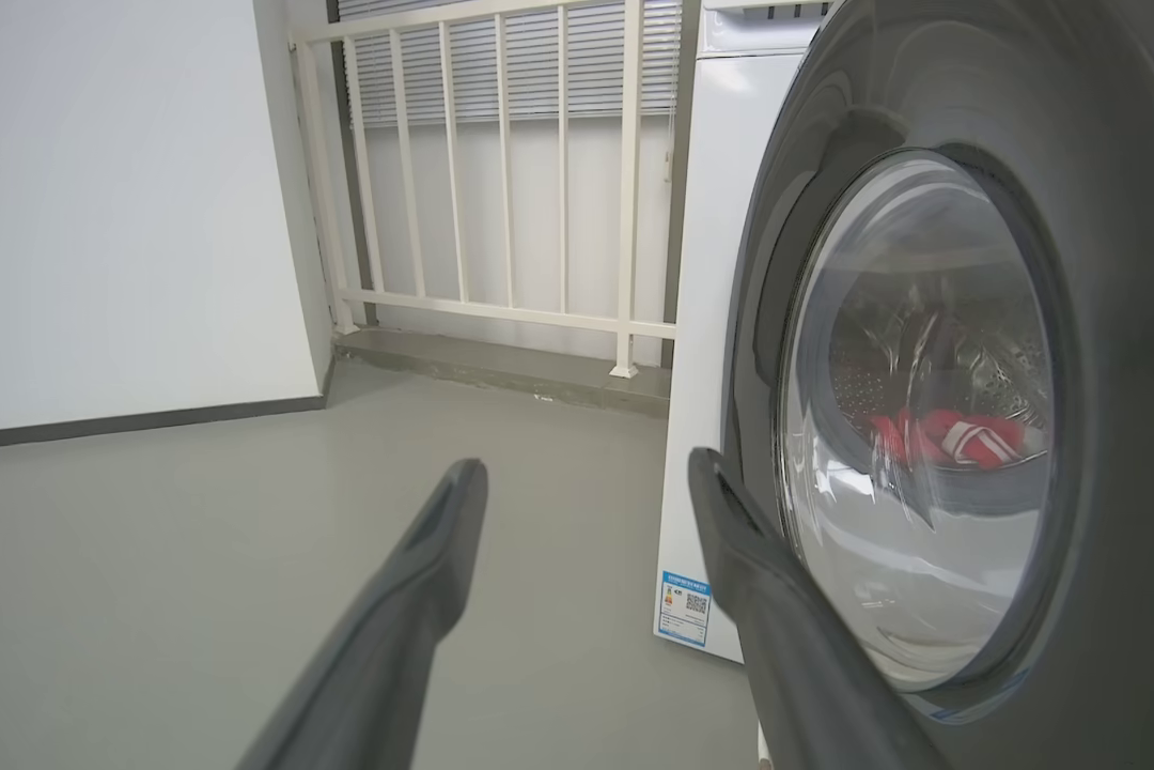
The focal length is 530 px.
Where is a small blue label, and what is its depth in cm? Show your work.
Pixel: (683, 611)
Opposite edges: (657, 606), (710, 613)
Size in pixels = √((710 − 657)² + (613 − 606)²) = 53 px
Physical size ≈ 6.5 cm
Depth = focal length × physical size ÷ size in pixels = 530 × 6.5 ÷ 53 = 65.0 cm
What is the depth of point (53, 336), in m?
1.12
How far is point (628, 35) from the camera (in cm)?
97.2
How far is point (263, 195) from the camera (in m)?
1.18
